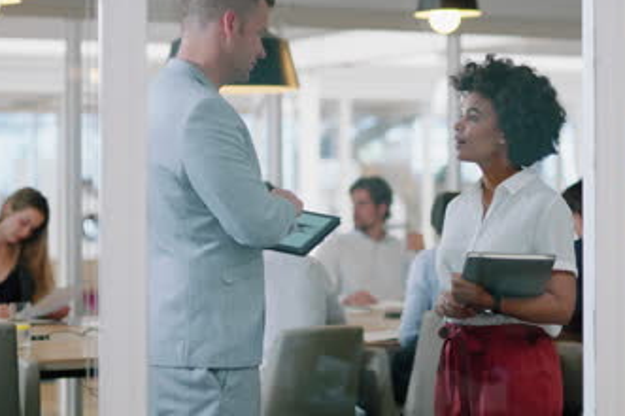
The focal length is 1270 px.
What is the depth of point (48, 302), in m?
4.180
